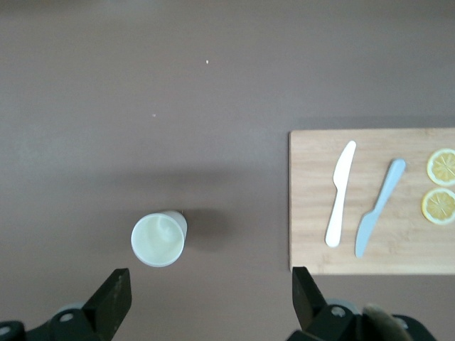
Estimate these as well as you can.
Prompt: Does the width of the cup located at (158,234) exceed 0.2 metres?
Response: No

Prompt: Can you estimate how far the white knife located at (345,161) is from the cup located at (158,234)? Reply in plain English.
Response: It's about 0.316 metres.

